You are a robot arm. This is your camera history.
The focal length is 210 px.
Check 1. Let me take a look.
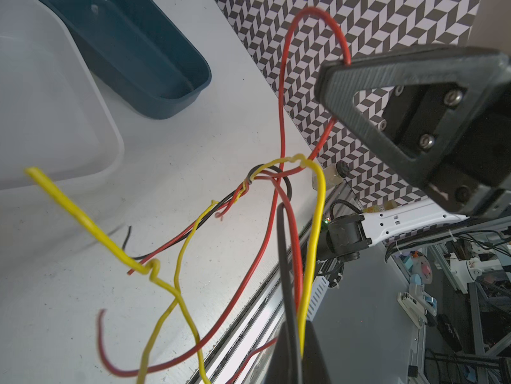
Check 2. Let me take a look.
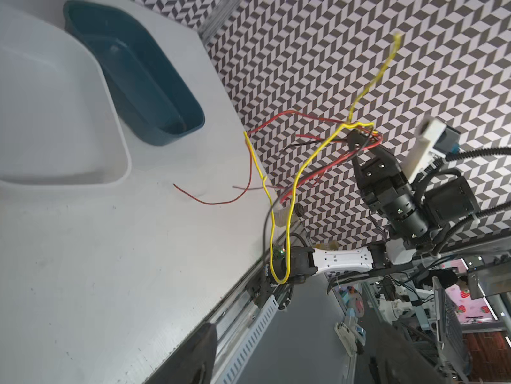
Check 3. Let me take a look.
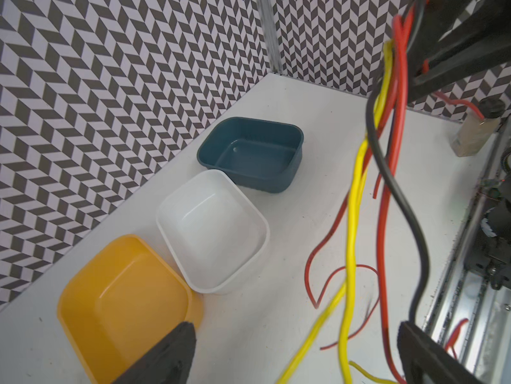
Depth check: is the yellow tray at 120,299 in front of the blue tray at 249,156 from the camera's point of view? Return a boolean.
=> true
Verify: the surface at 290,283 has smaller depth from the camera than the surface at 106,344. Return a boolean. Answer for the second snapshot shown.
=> false
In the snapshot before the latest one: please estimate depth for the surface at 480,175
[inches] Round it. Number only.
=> 20
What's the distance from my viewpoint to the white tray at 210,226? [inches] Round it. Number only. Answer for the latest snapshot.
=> 20
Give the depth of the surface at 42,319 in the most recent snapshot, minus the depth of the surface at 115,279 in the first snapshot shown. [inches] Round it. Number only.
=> 6
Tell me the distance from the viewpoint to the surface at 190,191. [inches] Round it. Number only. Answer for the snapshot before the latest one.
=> 22
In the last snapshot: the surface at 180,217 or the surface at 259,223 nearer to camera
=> surface at 259,223
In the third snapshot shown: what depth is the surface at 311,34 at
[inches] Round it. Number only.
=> 27
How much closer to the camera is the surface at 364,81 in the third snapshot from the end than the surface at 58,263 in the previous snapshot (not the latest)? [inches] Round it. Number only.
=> 10
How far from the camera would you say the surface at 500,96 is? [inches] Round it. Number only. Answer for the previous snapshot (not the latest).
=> 19
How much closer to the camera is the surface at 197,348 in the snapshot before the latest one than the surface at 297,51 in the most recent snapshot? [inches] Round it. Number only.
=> 27
